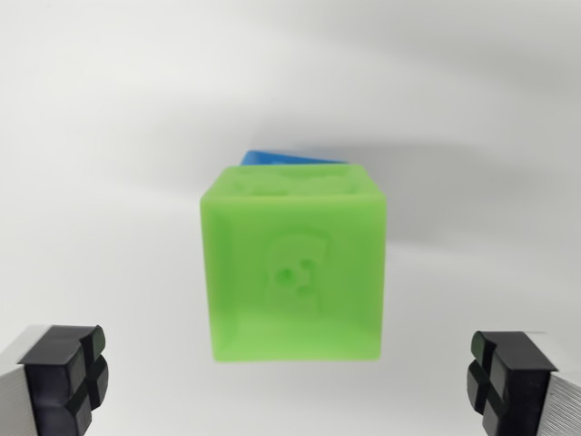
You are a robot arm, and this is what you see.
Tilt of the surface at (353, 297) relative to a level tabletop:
1°
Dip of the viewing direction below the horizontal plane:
73°
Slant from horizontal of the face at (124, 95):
0°
